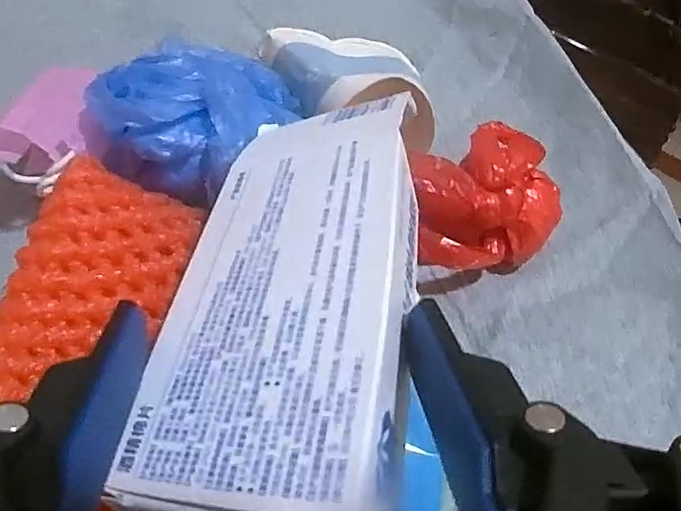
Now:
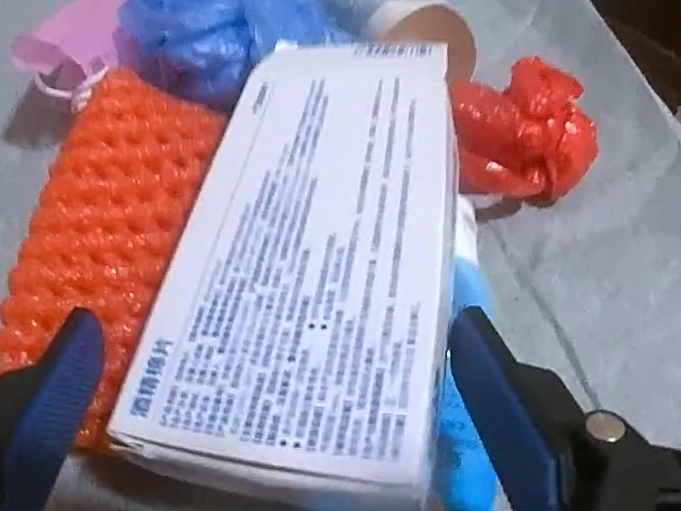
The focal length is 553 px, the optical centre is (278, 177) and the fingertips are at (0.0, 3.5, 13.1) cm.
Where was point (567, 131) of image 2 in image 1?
[527, 198]
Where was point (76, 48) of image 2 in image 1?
[42, 135]
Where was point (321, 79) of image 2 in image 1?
[288, 158]
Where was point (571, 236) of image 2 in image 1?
[533, 301]
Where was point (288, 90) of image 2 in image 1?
[259, 174]
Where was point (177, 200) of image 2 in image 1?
[137, 294]
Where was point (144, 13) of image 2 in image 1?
[110, 100]
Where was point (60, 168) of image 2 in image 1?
[25, 260]
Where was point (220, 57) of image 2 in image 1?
[184, 148]
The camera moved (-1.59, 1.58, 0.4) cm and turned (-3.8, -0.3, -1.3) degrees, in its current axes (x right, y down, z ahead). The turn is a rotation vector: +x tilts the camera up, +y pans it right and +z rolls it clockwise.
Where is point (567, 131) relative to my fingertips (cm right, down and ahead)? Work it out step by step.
Match in image 1: (527, 198)
Lens distortion: too large to triangulate
Estimated depth ≈ 20.6 cm
Right of the camera ≈ 11.9 cm
Down from the camera ≈ -1.9 cm
From the fingertips = (right, down, depth) - fingertips = (11.9, -1.9, 20.6) - (0.0, 3.5, 13.1) = (11.9, -5.4, 7.5) cm
Would closing now pinch that exact spot? no
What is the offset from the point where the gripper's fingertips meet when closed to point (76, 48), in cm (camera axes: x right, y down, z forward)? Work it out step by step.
Match in image 1: (42, 135)
Lens distortion: too large to triangulate
Estimated depth ≈ 17.3 cm
Right of the camera ≈ -6.8 cm
Down from the camera ≈ -4.3 cm
From the fingertips = (right, down, depth) - fingertips = (-6.8, -4.3, 17.3) - (0.0, 3.5, 13.1) = (-6.8, -7.8, 4.2) cm
Would closing now pinch that exact spot? no
